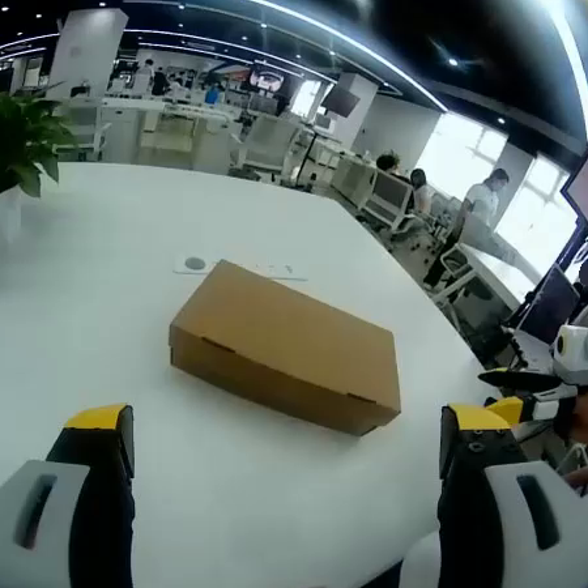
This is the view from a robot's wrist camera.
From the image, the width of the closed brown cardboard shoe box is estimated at 7 inches.
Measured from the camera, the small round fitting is 21 inches away.
